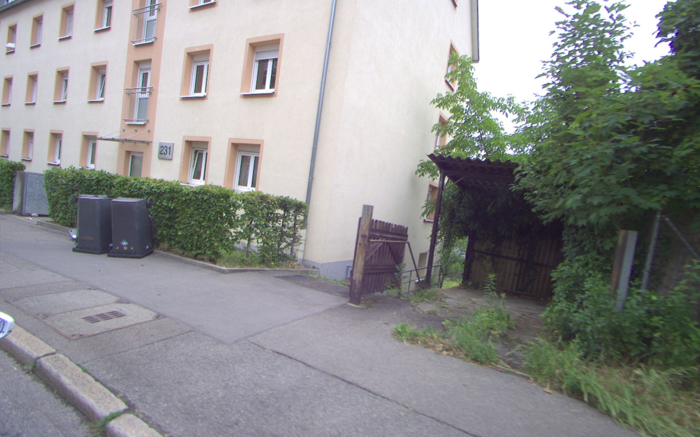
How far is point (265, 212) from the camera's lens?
7145mm

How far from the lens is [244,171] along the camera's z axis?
10.5 m

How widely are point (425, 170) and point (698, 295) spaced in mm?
9073

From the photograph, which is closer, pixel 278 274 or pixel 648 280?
pixel 648 280

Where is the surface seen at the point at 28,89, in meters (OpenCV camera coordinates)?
(-15.67, -6.48, 17.48)

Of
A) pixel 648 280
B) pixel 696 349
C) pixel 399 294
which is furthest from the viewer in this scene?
pixel 399 294

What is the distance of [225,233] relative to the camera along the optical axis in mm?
6326

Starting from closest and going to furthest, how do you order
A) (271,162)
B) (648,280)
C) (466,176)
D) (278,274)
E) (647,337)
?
(647,337) → (648,280) → (278,274) → (466,176) → (271,162)

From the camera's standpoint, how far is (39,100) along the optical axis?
54.4 ft

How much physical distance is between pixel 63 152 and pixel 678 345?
64.9 ft

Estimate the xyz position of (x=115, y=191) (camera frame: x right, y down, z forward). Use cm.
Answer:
(-506, -77, 772)

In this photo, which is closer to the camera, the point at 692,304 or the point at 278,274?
the point at 692,304

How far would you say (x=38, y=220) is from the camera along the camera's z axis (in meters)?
10.7

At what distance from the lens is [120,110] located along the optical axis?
1306 centimetres

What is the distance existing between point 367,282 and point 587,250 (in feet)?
10.1

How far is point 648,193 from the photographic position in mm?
3617

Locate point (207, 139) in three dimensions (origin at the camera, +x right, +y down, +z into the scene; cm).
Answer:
(-420, -251, 1053)

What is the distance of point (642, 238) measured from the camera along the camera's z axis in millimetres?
3907

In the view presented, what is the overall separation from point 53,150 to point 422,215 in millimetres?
16554

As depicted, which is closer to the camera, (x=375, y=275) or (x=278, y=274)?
(x=375, y=275)

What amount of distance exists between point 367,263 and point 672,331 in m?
3.37

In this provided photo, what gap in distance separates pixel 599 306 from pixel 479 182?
17.1 feet

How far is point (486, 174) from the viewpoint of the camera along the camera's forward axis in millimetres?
7059
